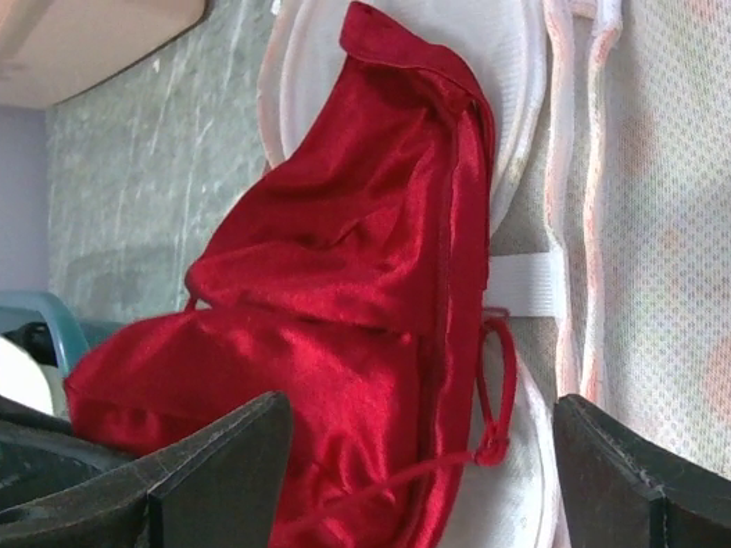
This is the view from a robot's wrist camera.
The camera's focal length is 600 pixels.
What's the camera depth reading for the red fabric at column 337, row 276? No need to be exact. Spell it out.
twenty-two centimetres
side-to-side offset of the red fabric at column 337, row 276 from fingertips
No need to be exact. Spell it out.
three centimetres left
